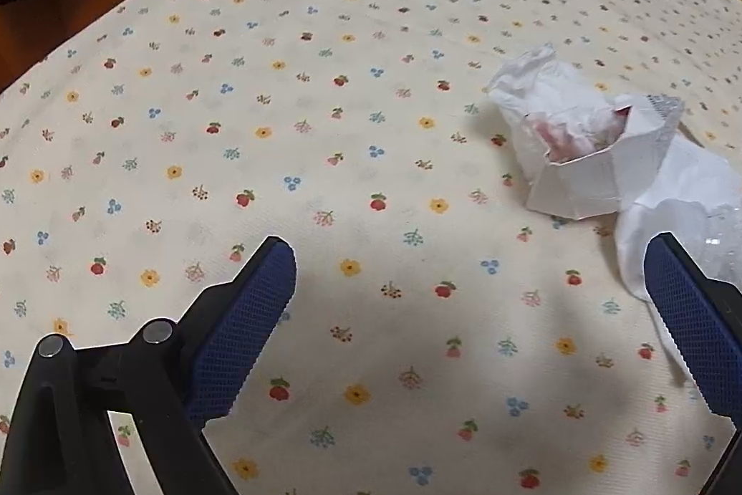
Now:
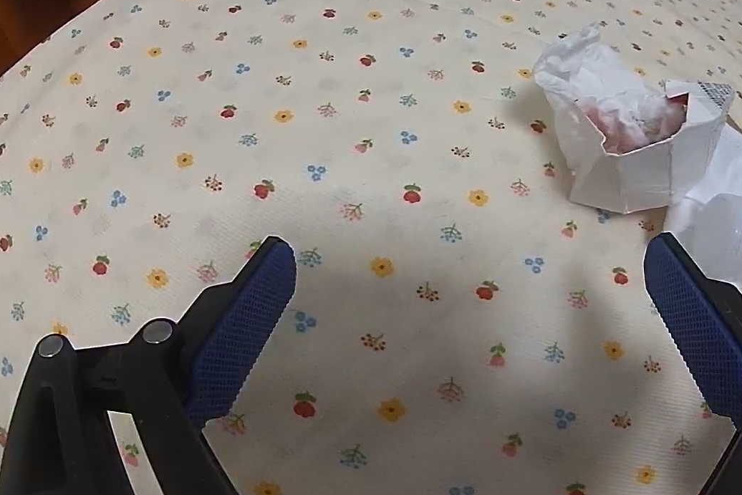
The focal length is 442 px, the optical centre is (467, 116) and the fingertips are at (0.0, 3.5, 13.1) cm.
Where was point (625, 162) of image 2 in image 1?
[566, 171]
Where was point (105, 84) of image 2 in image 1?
[100, 102]
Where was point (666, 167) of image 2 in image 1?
[609, 175]
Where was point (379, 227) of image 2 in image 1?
[348, 232]
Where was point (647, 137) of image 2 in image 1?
[594, 148]
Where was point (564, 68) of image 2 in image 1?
[517, 85]
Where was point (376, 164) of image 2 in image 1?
[346, 176]
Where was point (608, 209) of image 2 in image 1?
[561, 216]
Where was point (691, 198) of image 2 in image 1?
[640, 204]
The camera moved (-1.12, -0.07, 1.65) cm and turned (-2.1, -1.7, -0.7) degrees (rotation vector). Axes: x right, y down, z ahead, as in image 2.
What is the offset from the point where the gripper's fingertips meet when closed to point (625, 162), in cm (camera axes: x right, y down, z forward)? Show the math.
Same point in image 1: (566, 171)
Lens distortion: too large to triangulate
Estimated depth ≈ 14.0 cm
Right of the camera ≈ 5.3 cm
Down from the camera ≈ 1.6 cm
From the fingertips = (right, down, depth) − fingertips = (5.3, 1.6, 14.0) − (0.0, 3.5, 13.1) = (5.3, -1.9, 0.9) cm
Is that point where the fingertips would close? no
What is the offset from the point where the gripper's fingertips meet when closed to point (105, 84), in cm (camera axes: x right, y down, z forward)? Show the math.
Same point in image 1: (100, 102)
Lens distortion: too large to triangulate
Estimated depth ≈ 16.1 cm
Right of the camera ≈ -17.6 cm
Down from the camera ≈ -1.5 cm
From the fingertips = (right, down, depth) − fingertips = (-17.6, -1.5, 16.1) − (0.0, 3.5, 13.1) = (-17.6, -5.0, 3.0) cm
Is that point where the fingertips would close? no
